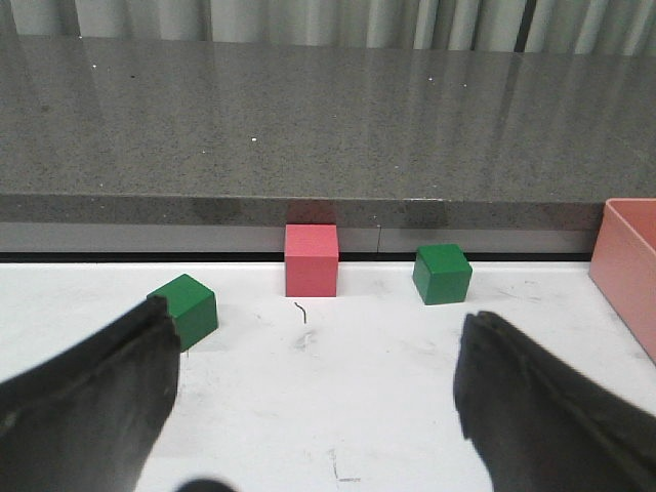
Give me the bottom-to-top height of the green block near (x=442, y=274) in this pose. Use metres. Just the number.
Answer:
0.05
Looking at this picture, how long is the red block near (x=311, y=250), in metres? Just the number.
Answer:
0.08
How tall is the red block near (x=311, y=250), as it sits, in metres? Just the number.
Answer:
0.06
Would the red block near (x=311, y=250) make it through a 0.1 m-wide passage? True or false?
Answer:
true
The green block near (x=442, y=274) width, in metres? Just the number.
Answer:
0.07
